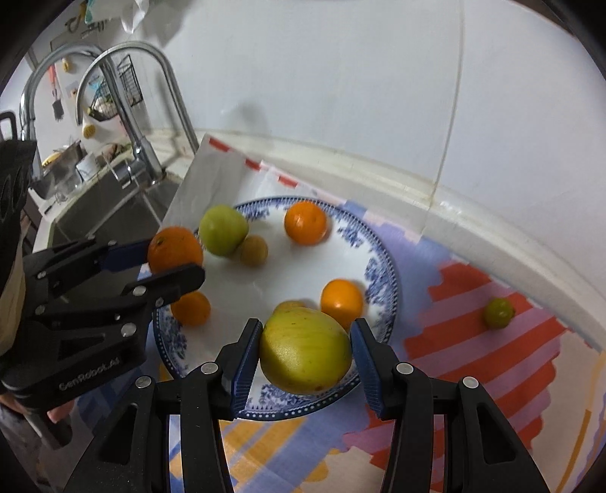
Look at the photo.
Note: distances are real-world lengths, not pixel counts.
The distance separating the spot at (397, 185) and the spot at (186, 237) is roughly 18.8 centimeters.
The real-world distance between the spot at (471, 148) and the spot at (373, 71) is approximately 9.9 centimeters.
Relative to the camera, the spot at (397, 185) sits at a depth of 20.4 centimeters.
The spot at (227, 207) lies at a distance from the spot at (492, 211) of about 24.4 centimeters.
Looking at the spot at (471, 148) and the spot at (492, 211), the camera sits closer to the spot at (471, 148).
